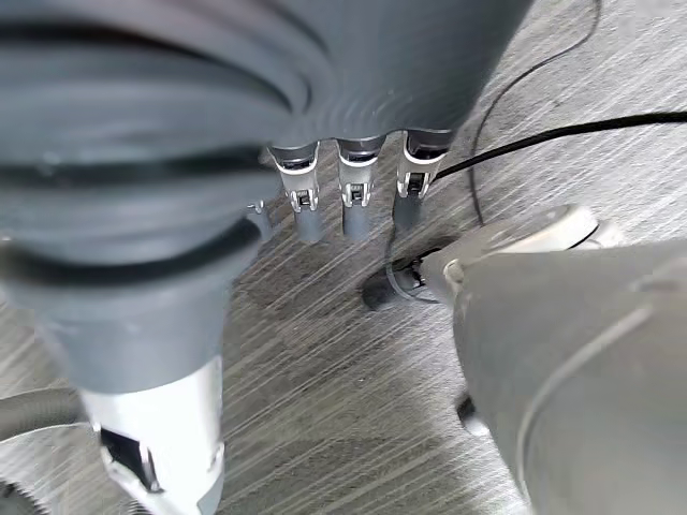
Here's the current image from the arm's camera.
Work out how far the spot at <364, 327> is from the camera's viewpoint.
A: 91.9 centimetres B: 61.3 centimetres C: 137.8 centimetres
B
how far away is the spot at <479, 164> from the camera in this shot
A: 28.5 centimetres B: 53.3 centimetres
B
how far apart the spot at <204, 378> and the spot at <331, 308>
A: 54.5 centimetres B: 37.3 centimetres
A
